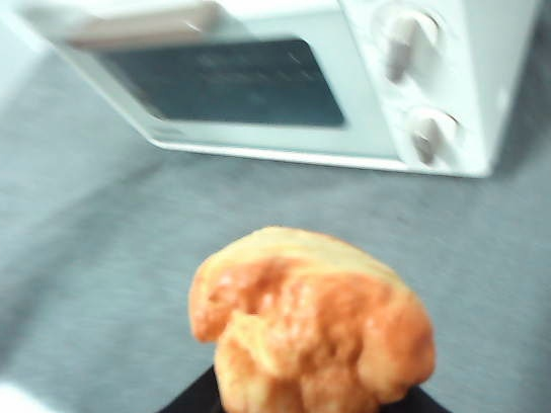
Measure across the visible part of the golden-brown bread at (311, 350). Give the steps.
True size ≈ 4.2 cm
Edge pixels: (222, 402), (414, 292)
Size in the image = sqrt((414 - 222)^2 + (402 - 292)^2) = 221 px
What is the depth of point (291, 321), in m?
0.079
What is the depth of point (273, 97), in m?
0.362
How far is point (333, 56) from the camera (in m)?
0.289
